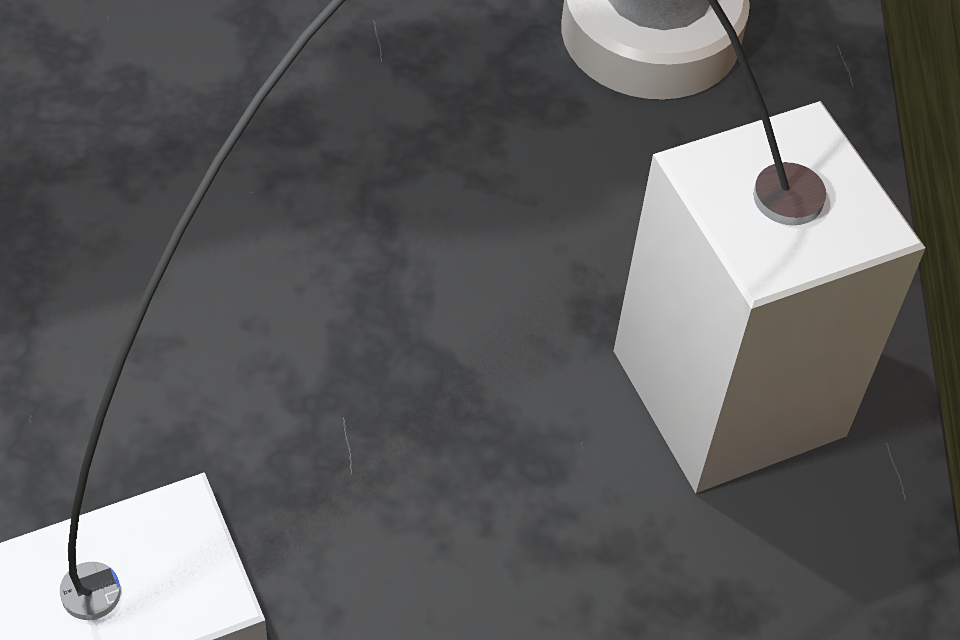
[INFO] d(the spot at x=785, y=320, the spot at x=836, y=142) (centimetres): 8.4
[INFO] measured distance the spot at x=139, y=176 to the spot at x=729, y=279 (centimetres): 34.2
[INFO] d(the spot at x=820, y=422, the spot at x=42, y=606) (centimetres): 35.1
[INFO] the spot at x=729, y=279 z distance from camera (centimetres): 72.2
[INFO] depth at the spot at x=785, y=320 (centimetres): 73.2
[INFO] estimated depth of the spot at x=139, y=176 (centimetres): 92.2
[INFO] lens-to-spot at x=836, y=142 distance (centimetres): 76.1
